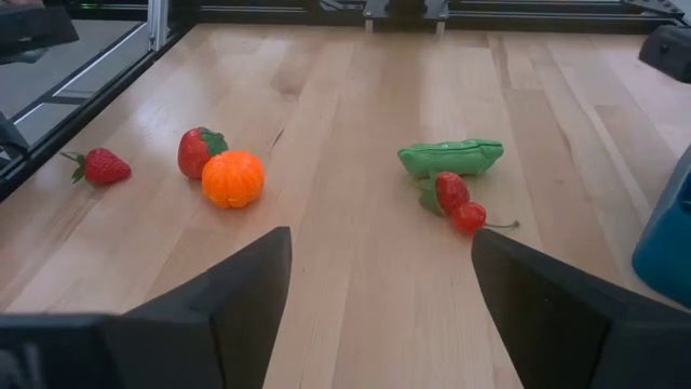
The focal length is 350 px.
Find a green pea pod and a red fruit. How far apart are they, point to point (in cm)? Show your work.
Green pea pod: at (466, 157), depth ≈ 30.5 cm
Red fruit: at (202, 144), depth ≈ 31.1 cm
Difference in the image plane ≈ 23.3 cm
Depth difference = 31.1 - 30.5 = 0.6 cm
Distance = √(difference in the image plane² + depth difference²) = √(23.3² + 0.6²) = 23.3 cm
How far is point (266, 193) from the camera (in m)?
0.319
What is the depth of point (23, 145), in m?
0.364
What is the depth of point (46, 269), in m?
0.270
